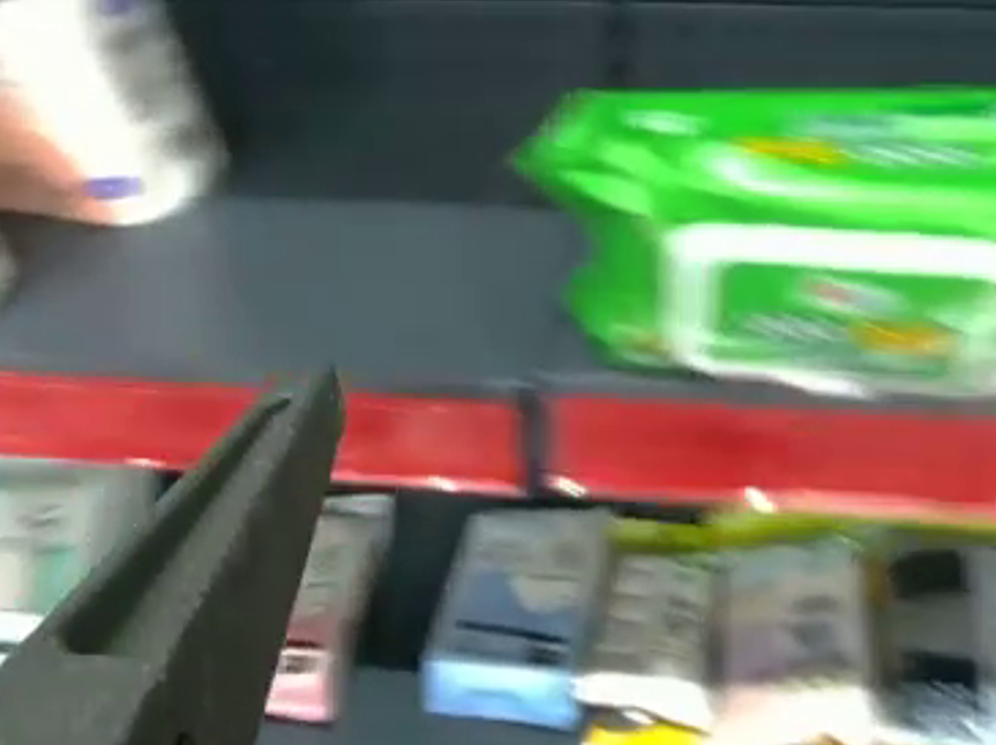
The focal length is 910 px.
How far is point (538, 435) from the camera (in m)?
0.365
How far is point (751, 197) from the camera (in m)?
0.282
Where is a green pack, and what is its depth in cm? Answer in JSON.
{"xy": [866, 244], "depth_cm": 28.2}
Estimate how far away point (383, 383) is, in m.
0.367
